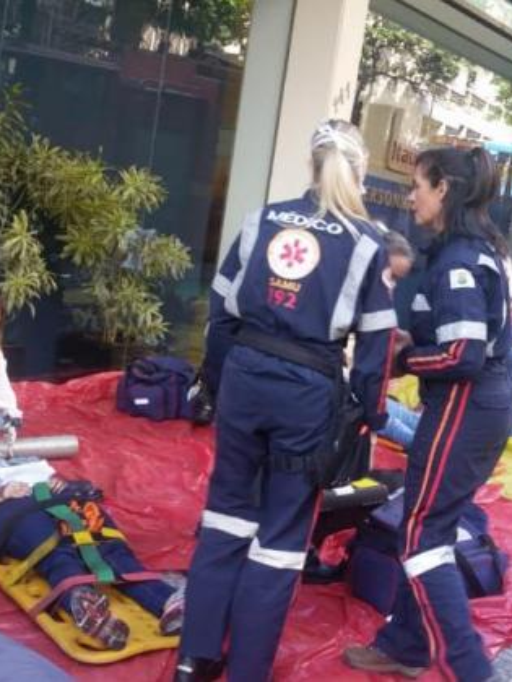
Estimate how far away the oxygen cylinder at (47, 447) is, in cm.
530.9
